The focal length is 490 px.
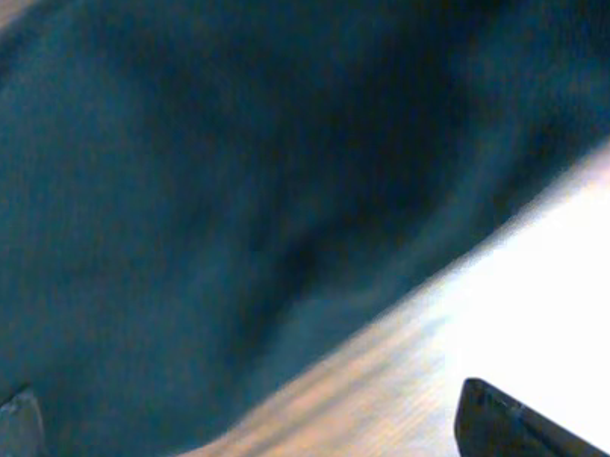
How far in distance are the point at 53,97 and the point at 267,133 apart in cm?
9.3

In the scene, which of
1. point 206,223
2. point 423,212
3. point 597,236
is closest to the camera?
point 206,223

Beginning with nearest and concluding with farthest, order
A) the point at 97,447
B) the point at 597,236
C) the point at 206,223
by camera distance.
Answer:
1. the point at 97,447
2. the point at 206,223
3. the point at 597,236

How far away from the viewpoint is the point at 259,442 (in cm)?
18.7

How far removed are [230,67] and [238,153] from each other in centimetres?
4.3

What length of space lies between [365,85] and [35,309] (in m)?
0.175

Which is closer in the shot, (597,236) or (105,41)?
(105,41)

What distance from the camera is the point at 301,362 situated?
0.650ft

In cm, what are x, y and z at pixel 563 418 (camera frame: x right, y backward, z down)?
(10.9, -21.9, 8.1)

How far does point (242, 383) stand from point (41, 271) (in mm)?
90

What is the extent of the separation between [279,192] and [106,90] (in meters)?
0.087

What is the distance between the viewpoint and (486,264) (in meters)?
0.230

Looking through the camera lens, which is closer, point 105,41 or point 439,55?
point 105,41

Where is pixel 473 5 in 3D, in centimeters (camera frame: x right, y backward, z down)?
(8.5, -26.2, -11.4)

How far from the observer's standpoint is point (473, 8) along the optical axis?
0.858 feet

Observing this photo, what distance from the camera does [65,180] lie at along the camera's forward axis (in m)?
0.192

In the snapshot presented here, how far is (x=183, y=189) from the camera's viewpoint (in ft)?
0.665

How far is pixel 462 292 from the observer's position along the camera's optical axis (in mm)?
224

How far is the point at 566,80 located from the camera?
0.877ft

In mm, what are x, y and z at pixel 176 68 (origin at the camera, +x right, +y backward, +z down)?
(-58, -216, -71)

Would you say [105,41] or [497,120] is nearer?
[105,41]

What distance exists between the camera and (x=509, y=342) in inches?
8.77

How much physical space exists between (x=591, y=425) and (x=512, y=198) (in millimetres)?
104
